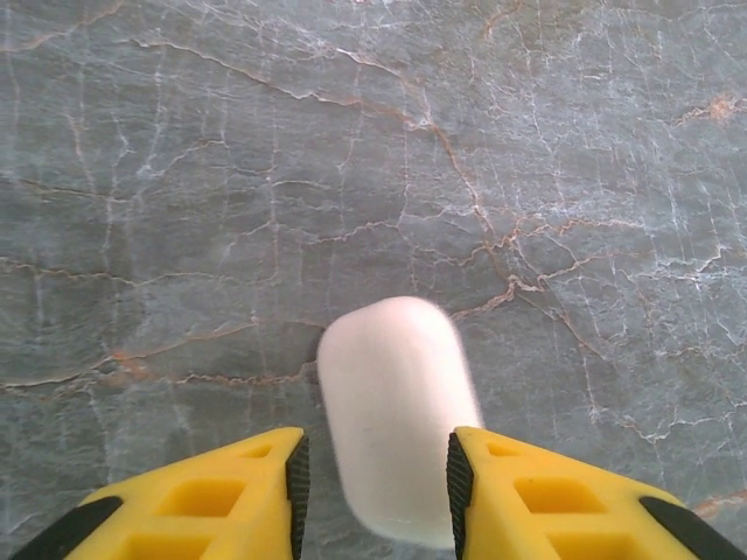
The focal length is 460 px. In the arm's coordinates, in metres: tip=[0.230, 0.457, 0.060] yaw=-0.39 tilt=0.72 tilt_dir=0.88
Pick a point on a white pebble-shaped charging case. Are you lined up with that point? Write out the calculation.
White pebble-shaped charging case: pixel (391, 408)
Where the gripper would land if lowered vertically: (348, 431)
Error right in the picture ≈ 0.009 m
Error up in the picture ≈ 0.006 m
Picture right, in the arm's axes = (cos(yaw), sin(yaw)) = (cos(-0.39), sin(-0.39)) = (0.925, -0.380)
Picture up, in the arm's axes = (-sin(yaw), cos(yaw)) = (0.380, 0.925)
Move = error right × picture right + error up × picture up = 0.009 × (0.925, -0.380) + 0.006 × (0.380, 0.925) = (0.011, 0.002) m
Target = tip + move = (0.230, 0.457) + (0.011, 0.002) = (0.241, 0.459) m
Length of the move = √(0.011² + 0.002²) = 0.011 m
Lined up (within 0.02 m)? 0.011 < 0.02, so yes
